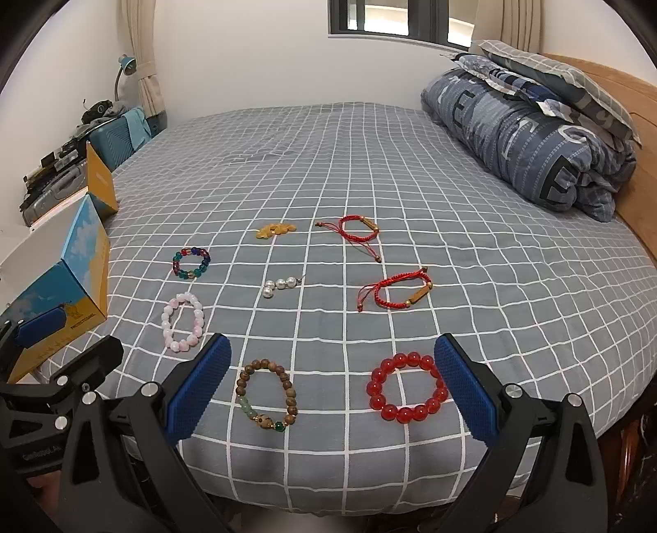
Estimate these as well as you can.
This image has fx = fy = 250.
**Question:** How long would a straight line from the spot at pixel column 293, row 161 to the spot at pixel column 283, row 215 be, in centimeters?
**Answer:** 30.8 centimeters

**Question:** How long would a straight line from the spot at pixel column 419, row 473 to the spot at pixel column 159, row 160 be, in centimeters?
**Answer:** 115.4 centimeters

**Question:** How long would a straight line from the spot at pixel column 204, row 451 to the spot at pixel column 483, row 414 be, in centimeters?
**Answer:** 21.5 centimeters

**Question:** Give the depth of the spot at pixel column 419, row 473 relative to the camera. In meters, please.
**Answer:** 0.144 meters

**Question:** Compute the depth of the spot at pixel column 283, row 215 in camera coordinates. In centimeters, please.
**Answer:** 41.5 centimeters

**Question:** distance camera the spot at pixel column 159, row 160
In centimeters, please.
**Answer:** 76.3 centimeters

